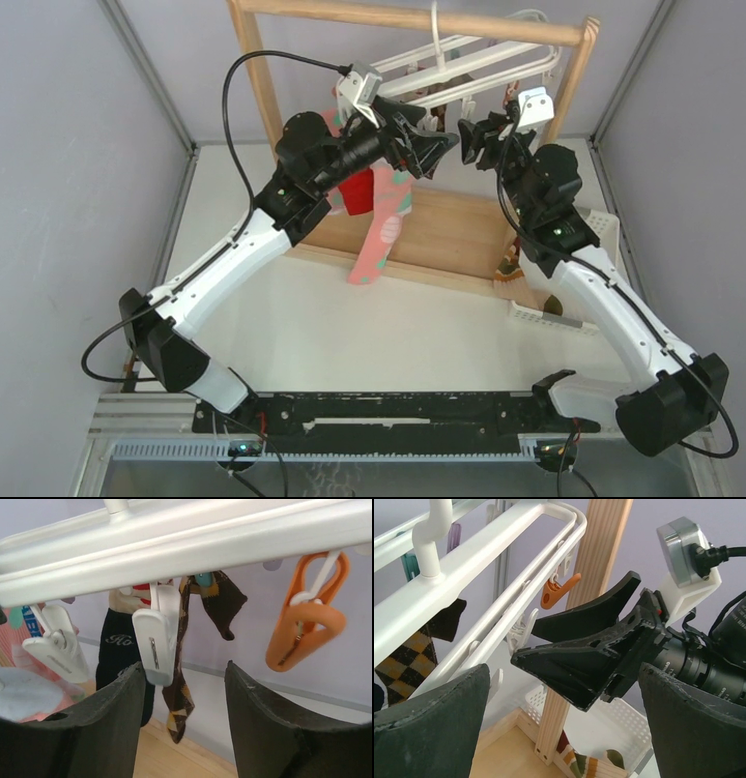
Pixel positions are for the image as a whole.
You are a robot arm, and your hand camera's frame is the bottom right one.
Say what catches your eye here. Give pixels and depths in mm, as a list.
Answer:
- striped sock (592, 766): 499 mm

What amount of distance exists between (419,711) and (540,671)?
0.455ft

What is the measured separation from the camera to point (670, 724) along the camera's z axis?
0.102 m

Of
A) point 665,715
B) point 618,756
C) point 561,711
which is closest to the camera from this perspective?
point 665,715

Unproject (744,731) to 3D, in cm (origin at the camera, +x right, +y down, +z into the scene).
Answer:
(4.5, 2.3, 5.9)

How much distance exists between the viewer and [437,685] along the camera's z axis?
0.131 metres

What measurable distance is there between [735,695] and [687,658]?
0.056 m

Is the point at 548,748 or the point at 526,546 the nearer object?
the point at 548,748

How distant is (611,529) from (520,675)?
0.564m

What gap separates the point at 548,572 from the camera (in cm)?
20.0

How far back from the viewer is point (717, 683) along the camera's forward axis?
207mm

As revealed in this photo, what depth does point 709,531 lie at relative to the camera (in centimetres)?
53.0

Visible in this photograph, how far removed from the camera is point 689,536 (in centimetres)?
16.1

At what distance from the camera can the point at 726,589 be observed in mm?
556

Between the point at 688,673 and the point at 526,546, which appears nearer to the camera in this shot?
the point at 688,673

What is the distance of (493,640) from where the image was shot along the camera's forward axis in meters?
0.153

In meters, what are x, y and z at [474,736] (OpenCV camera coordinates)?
(-0.042, 0.048, 0.124)

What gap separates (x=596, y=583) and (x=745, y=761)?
0.274 meters
